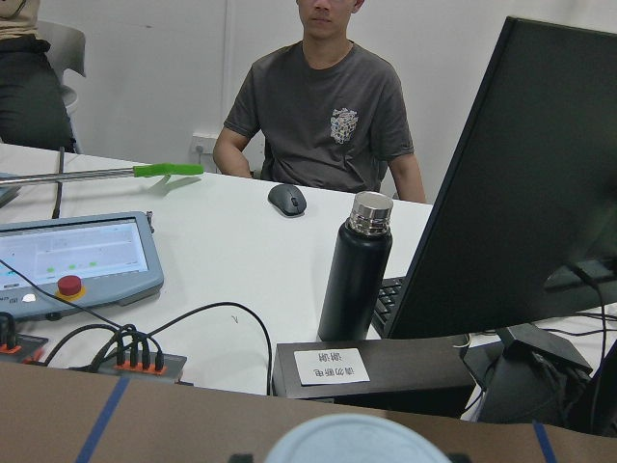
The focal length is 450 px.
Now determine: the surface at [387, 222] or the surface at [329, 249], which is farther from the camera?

the surface at [329, 249]

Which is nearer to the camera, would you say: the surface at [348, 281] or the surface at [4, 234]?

the surface at [348, 281]

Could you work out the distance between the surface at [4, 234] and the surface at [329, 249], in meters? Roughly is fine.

0.54 meters

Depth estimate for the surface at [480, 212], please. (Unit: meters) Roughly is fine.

0.39 meters

